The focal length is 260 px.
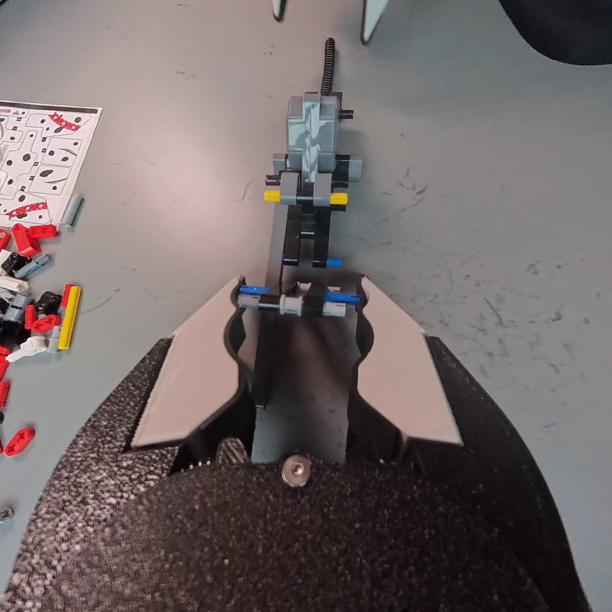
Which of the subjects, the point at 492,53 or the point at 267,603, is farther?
the point at 492,53

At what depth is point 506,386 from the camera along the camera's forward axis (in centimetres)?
13.5

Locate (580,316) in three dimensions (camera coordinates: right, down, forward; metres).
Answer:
(0.149, 0.006, 0.139)

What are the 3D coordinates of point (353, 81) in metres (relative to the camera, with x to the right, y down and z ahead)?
(0.035, -0.163, 0.186)

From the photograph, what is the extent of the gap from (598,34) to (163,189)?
0.30 m

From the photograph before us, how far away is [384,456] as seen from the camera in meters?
0.06

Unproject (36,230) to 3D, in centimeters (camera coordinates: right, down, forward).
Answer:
(-18.2, -5.1, 17.3)

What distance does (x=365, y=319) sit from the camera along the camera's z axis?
103 millimetres

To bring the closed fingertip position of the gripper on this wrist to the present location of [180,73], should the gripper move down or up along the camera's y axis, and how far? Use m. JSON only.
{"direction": "up", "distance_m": 0.168}

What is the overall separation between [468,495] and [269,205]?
6.62 inches

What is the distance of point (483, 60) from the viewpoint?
0.594ft

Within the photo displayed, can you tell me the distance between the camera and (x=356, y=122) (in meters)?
0.18

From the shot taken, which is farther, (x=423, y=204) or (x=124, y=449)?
(x=423, y=204)

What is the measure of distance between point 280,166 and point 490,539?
15.8 centimetres

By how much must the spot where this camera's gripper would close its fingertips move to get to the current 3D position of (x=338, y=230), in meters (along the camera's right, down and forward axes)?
(0.020, -0.033, 0.010)

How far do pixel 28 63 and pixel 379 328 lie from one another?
35.7 cm

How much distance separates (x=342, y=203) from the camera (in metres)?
0.12

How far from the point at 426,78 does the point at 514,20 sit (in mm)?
78

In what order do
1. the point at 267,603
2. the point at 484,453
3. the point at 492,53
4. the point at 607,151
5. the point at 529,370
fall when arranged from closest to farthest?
the point at 267,603, the point at 484,453, the point at 529,370, the point at 607,151, the point at 492,53

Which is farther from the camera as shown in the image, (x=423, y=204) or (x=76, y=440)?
(x=423, y=204)

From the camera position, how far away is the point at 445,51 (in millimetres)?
185

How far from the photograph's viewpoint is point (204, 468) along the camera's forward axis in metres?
0.05

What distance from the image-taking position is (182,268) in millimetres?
165

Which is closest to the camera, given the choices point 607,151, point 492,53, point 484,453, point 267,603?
point 267,603

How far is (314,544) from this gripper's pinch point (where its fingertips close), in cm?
12.3

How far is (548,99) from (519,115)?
2.3 centimetres

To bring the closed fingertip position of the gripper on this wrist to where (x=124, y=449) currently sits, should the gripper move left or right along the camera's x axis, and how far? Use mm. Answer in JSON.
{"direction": "left", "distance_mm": 41}
